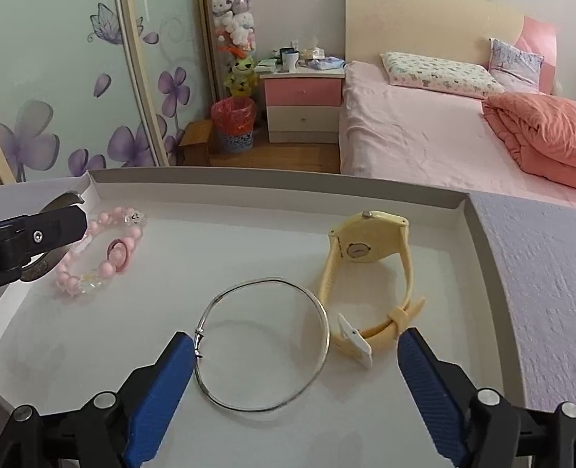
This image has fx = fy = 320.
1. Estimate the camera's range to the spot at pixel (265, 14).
165.4 centimeters
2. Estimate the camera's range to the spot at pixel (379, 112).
115.4 centimeters
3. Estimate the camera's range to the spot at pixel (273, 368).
14.9 centimeters
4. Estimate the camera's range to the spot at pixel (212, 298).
18.3 centimeters
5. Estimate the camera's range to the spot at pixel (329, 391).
13.8 centimeters
